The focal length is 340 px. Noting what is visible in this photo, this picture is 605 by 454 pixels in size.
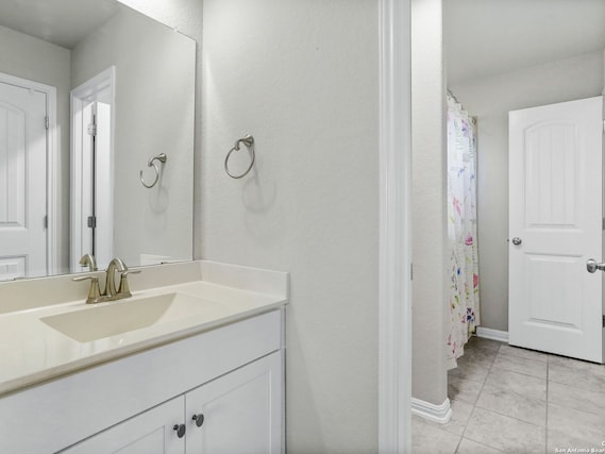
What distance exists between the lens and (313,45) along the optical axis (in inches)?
48.8

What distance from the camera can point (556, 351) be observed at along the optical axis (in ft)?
8.77

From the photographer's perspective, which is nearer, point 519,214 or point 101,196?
point 101,196

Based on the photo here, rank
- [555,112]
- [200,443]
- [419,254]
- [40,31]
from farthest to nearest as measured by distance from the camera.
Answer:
[555,112], [419,254], [40,31], [200,443]

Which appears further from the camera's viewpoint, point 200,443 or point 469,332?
point 469,332

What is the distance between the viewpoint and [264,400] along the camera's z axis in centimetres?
121

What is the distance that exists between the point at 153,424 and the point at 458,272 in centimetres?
219

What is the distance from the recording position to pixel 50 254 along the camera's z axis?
3.99 feet

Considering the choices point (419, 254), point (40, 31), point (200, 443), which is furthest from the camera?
point (419, 254)

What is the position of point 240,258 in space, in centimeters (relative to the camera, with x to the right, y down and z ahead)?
(-26, 14, 146)

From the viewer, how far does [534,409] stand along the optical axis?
1.92 meters

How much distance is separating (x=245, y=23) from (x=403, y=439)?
1.69 m

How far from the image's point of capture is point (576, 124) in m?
2.59

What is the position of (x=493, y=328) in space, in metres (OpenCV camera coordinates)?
(1.75, 0.92, 3.12)

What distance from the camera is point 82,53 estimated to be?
4.17 feet

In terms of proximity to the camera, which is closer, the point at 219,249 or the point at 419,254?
the point at 219,249

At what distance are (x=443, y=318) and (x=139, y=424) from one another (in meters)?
1.50

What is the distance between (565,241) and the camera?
2.64 meters

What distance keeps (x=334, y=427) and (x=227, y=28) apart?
5.51 ft

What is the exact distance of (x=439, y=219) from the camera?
1778 millimetres

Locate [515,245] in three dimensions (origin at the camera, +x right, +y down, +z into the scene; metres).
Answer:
(1.78, 0.15, 2.85)

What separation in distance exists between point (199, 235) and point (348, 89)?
0.95 metres

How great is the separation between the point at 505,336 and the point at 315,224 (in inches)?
106
